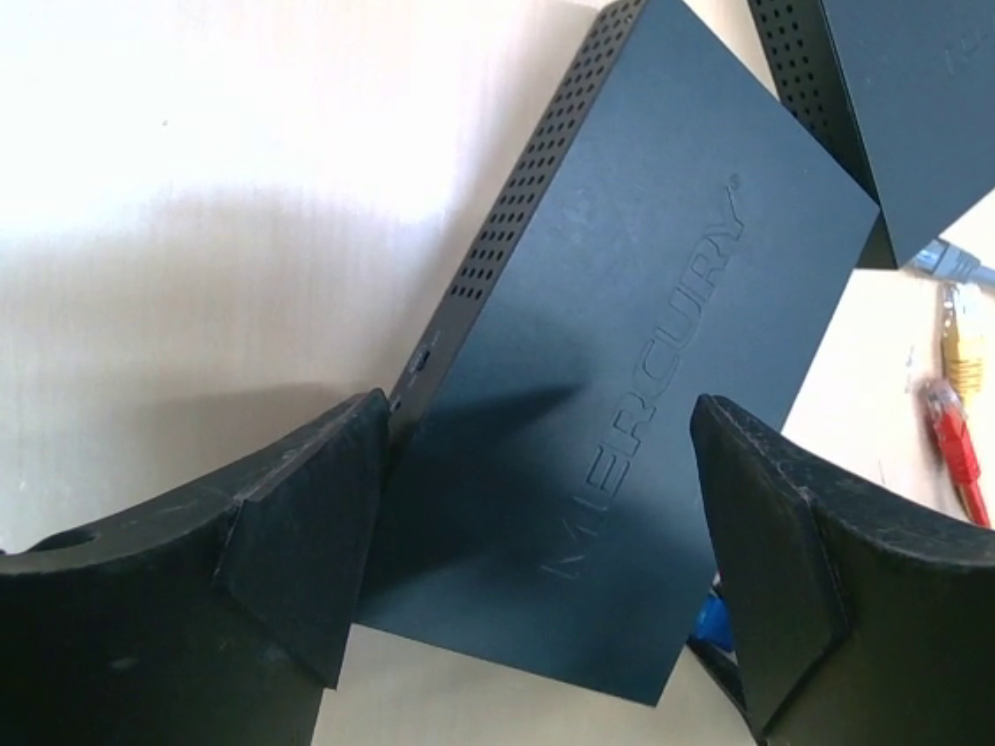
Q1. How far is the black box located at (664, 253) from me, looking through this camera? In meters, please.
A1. It's roughly 0.165m from the lens.

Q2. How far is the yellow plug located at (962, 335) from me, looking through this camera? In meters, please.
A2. It's roughly 0.265m from the lens.

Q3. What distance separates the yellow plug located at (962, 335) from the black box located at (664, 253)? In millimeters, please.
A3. Around 165mm.

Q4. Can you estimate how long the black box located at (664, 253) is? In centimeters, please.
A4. I'd say 15.4cm.

